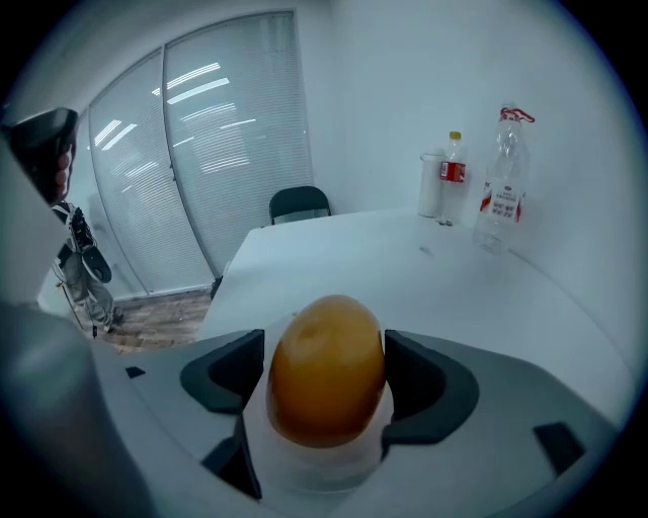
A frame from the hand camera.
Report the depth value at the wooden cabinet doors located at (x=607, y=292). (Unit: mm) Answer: The camera can't see the wooden cabinet doors from here.
